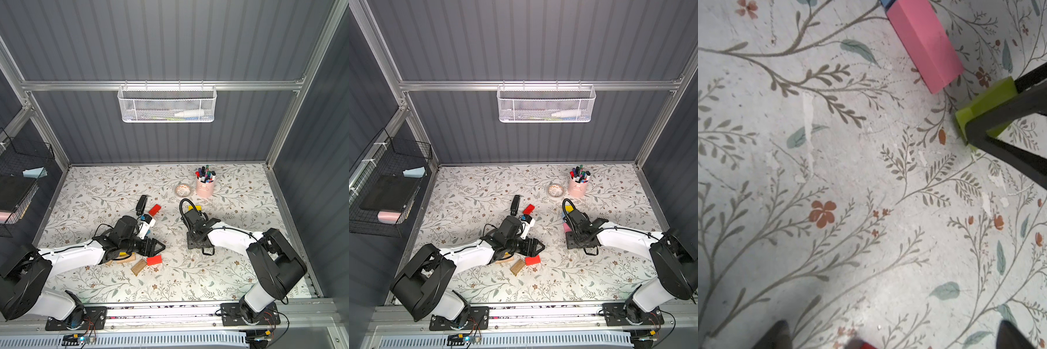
1. Work out how far pixel (978, 240) is from the camera's viewpoint.
A. 41.5 centimeters
B. 19.8 centimeters
C. 28.6 centimeters
B
2. Please compute the straight-line distance between pixel (1020, 268) and pixel (720, 175).
A. 4.7 centimeters
B. 2.2 centimeters
C. 22.1 centimeters
D. 10.2 centimeters
C
3. depth from camera for pixel (1020, 268)
A. 10.1 centimeters
B. 101.5 centimeters
C. 21.8 centimeters
D. 47.0 centimeters
C
4. Camera distance of pixel (893, 141)?
A. 17.4 centimeters
B. 4.6 centimeters
C. 7.1 centimeters
D. 11.1 centimeters
A
5. What's the distance to pixel (745, 114) from the camera position?
A. 6.8 centimeters
B. 3.4 centimeters
C. 13.3 centimeters
D. 26.3 centimeters
C
6. From pixel (893, 141), how far is pixel (978, 240)?
A. 6.0 centimeters
B. 9.5 centimeters
B
7. I'd like to know which is nearer the camera: pixel (806, 161) or pixel (720, 175).
A. pixel (806, 161)
B. pixel (720, 175)
B
8. Is the camera more than 6 centimeters away from pixel (769, 265)?
A. Yes
B. No
A
